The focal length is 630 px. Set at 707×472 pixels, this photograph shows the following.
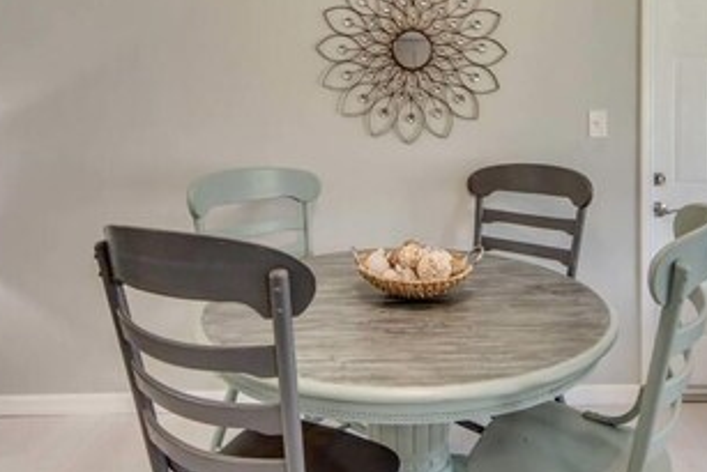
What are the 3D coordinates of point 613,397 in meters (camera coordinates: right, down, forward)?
(1.12, 0.68, 2.64)

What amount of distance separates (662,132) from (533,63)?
628mm

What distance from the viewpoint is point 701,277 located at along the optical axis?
3.21ft

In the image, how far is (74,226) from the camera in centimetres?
276

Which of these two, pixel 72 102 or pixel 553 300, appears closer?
pixel 553 300

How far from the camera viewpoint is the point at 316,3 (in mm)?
2523

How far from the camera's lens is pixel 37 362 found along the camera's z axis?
9.39ft

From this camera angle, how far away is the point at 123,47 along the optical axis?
2.64 metres

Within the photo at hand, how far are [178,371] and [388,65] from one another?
1554 millimetres

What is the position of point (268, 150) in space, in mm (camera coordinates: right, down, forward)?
(-333, -361, 2641)

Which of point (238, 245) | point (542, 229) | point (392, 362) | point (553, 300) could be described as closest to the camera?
point (238, 245)

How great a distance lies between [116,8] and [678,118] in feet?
7.74

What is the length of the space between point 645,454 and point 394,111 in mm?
1777

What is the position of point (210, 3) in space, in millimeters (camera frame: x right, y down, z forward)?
(-564, -951, 2573)

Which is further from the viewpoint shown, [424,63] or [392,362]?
[424,63]

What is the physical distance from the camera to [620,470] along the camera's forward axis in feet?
4.32

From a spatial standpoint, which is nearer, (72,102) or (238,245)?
(238,245)

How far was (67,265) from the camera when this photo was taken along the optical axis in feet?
9.16

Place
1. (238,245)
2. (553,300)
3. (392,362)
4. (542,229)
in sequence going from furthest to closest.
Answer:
1. (542,229)
2. (553,300)
3. (392,362)
4. (238,245)

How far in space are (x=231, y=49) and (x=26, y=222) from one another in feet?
3.56

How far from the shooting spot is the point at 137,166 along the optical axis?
8.86ft

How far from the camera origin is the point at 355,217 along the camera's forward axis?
8.66ft

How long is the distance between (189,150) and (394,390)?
181cm
